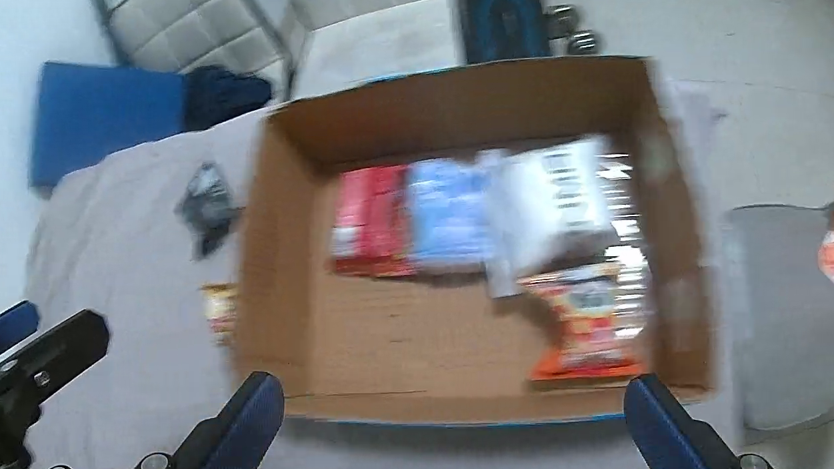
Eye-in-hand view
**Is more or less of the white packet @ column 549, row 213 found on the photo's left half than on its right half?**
Less.

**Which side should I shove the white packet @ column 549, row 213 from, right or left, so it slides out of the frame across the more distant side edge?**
Right.

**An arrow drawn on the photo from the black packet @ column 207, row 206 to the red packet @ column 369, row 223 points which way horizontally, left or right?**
Right.

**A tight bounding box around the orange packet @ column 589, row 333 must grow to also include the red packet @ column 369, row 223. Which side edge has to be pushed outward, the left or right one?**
Left.

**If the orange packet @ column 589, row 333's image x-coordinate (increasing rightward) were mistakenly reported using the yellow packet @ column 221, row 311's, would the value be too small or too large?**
Too small.

